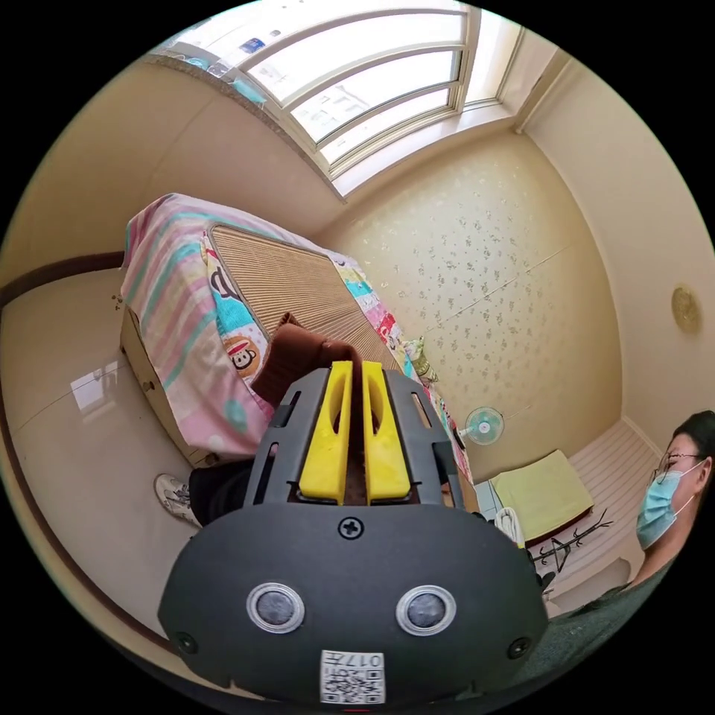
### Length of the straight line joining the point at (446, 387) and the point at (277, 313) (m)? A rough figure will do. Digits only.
2.1

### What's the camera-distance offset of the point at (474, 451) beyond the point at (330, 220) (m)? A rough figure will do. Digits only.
0.6

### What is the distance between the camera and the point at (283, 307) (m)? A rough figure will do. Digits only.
0.6

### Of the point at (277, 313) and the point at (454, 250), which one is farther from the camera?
point at (454, 250)

